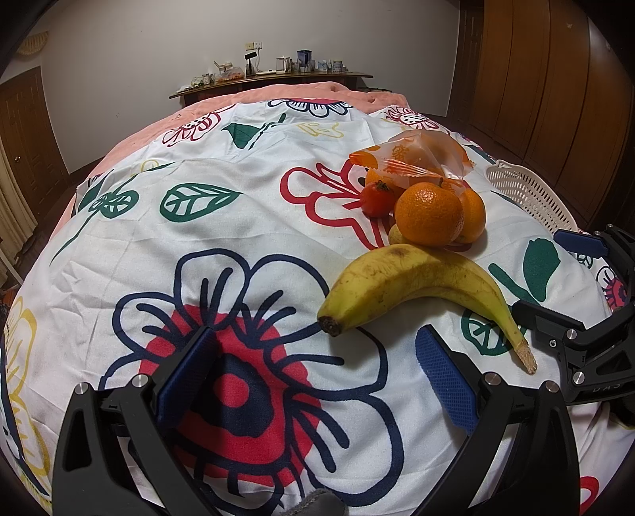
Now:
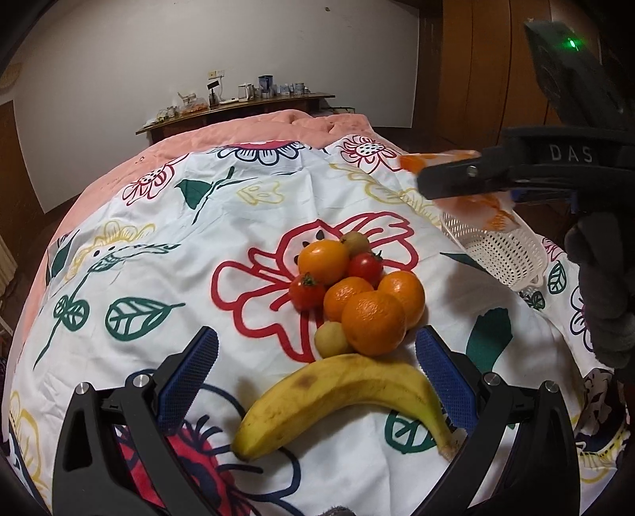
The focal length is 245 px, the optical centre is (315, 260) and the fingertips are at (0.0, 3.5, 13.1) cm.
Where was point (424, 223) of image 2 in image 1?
[472, 170]
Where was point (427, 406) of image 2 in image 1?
[501, 303]
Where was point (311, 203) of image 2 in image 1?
[370, 141]
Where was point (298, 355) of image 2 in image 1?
[375, 248]
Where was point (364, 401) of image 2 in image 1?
[444, 292]
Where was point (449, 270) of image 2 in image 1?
[499, 203]
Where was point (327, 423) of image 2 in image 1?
[409, 313]
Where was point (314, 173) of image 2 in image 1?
[369, 122]
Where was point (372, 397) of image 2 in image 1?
[453, 286]
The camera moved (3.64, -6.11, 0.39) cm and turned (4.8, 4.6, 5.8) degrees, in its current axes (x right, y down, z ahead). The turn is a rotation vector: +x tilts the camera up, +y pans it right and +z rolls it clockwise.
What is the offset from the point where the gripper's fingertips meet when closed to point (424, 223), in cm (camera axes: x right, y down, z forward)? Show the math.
In image 1: (472, 170)
Lens distortion: too large to triangulate
Depth by eye ≈ 24.9 cm
Right of the camera ≈ 11.9 cm
Down from the camera ≈ -4.1 cm
Offset = (right, down, depth) − fingertips = (11.9, -4.1, 24.9) − (0.0, 3.5, 13.1) = (11.9, -7.6, 11.8) cm
Would closing now pinch that exact spot? no
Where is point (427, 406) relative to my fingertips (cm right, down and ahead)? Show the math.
In image 1: (501, 303)
Lens distortion: too large to triangulate
Depth by eye ≈ 11.2 cm
Right of the camera ≈ 6.4 cm
Down from the camera ≈ 8.4 cm
Offset = (right, down, depth) − fingertips = (6.4, 8.4, 11.2) − (0.0, 3.5, 13.1) = (6.4, 4.9, -1.9) cm
Would closing now pinch that exact spot? no
